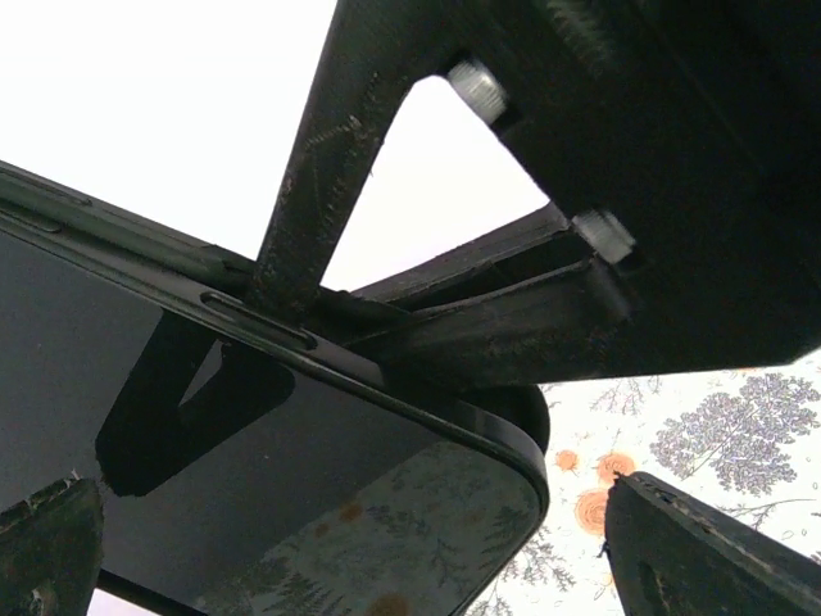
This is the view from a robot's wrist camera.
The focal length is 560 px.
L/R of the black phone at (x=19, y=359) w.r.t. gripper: left
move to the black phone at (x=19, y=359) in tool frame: left 0.055 m, up 0.025 m and forward 0.006 m
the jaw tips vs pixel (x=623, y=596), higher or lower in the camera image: higher
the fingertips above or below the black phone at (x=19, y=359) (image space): below
